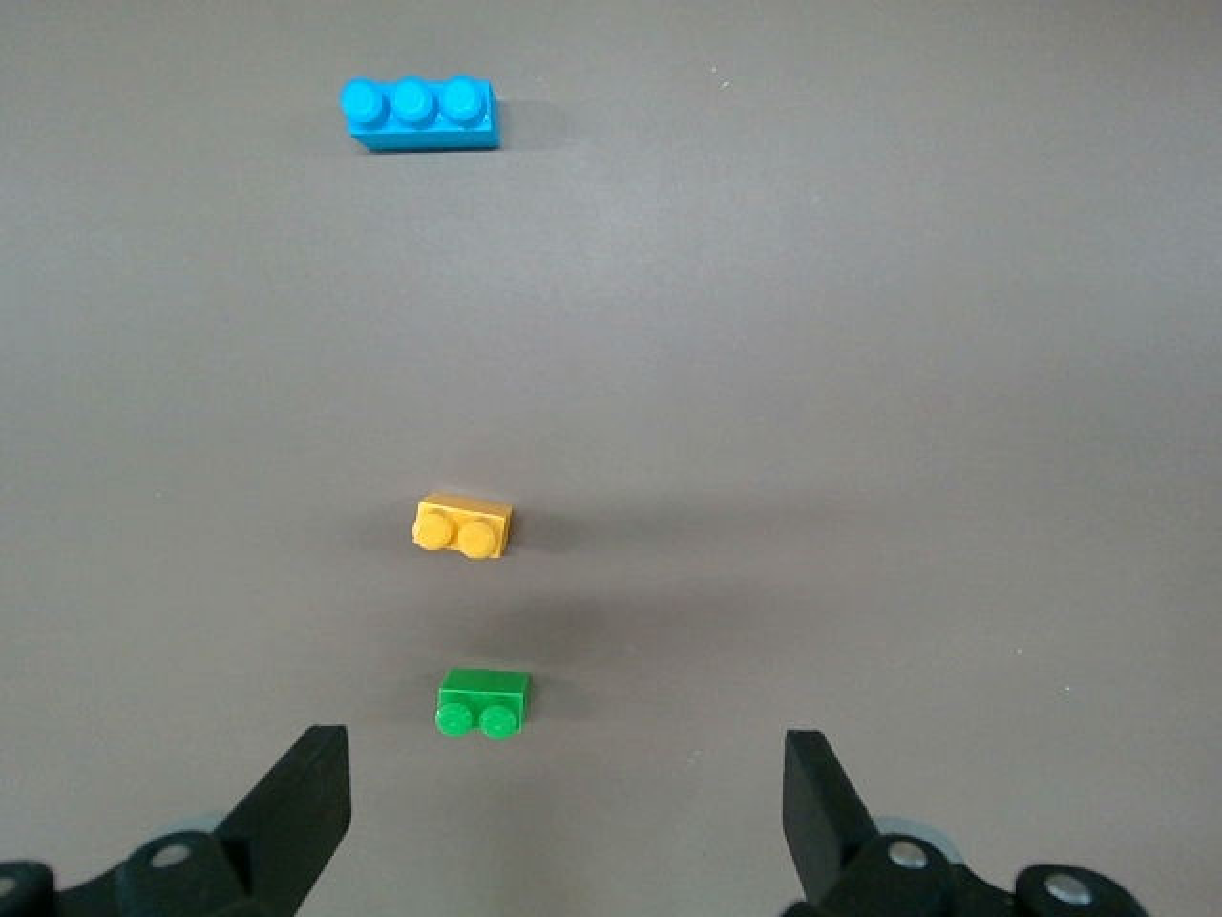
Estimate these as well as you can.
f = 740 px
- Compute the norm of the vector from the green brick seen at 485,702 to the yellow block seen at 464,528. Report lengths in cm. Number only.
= 13.6
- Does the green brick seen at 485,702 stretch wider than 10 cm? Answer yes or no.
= no
